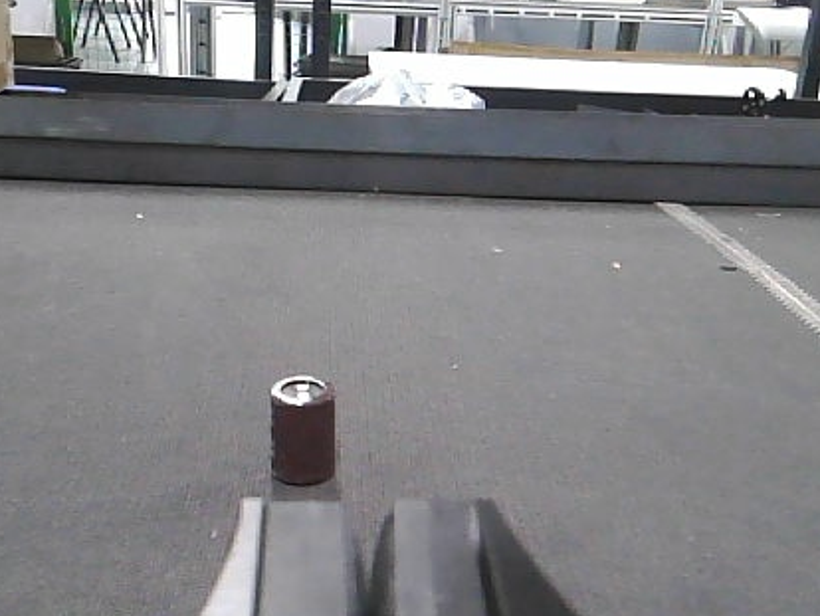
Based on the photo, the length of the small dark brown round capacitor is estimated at 5.0 centimeters.
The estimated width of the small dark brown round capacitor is 2.8 centimeters.
